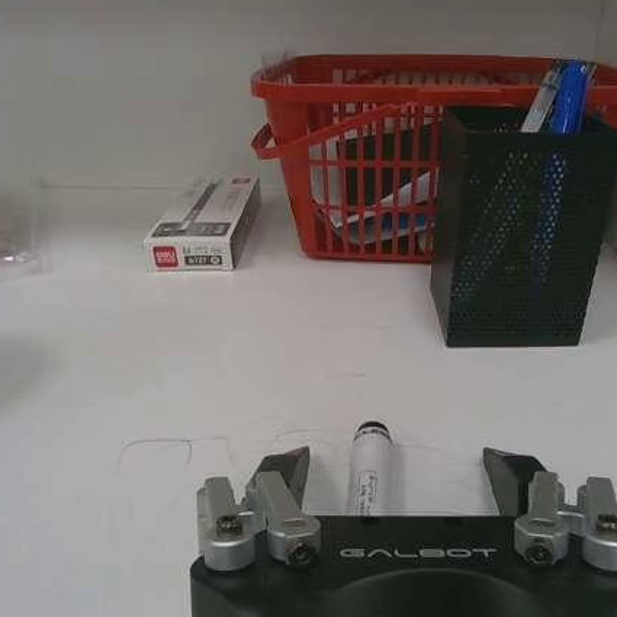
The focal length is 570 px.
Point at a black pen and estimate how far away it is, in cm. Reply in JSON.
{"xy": [373, 472], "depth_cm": 20.7}
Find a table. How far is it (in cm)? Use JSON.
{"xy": [87, 420], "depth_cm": 24.9}
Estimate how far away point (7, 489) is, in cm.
21.5
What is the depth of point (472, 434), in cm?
24.3
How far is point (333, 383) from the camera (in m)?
0.274
